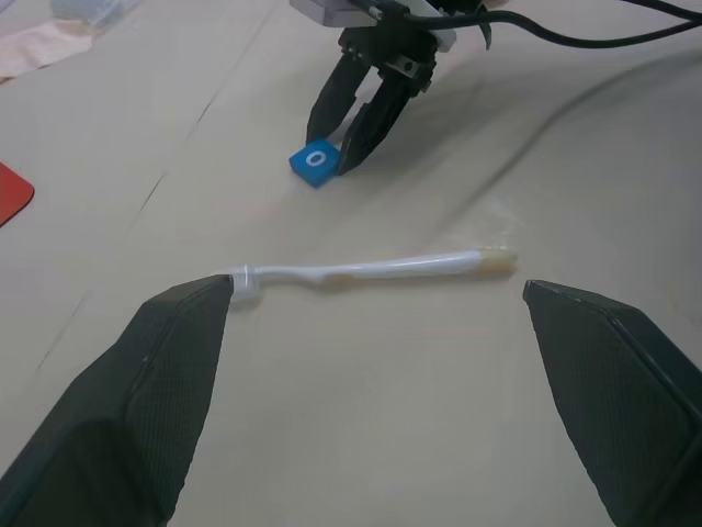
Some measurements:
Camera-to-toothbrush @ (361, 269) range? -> 26.4 centimetres or so.
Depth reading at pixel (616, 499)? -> It's about 6.9 centimetres away.
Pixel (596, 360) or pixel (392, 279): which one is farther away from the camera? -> Pixel (392, 279), I'd say.
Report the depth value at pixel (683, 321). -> Around 21.2 centimetres.
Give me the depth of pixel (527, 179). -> 28.0 centimetres or so.
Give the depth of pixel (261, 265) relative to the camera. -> It's 28.6 centimetres away.
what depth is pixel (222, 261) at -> I'd estimate 29.6 centimetres.
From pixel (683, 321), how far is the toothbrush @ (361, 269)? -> Roughly 16.9 centimetres in a straight line.
